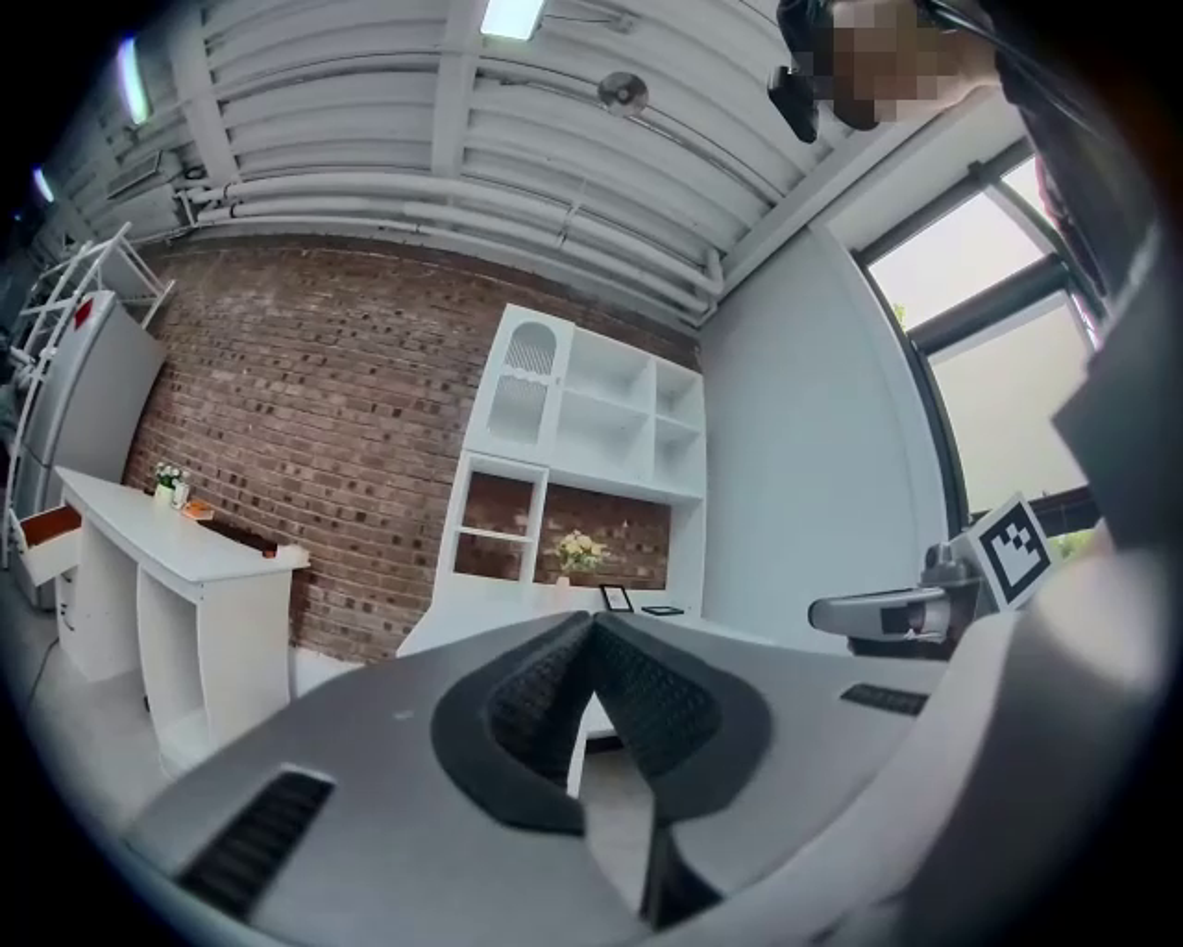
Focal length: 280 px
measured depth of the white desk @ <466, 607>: 77.7 cm
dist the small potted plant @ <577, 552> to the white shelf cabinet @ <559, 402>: 56.4 cm
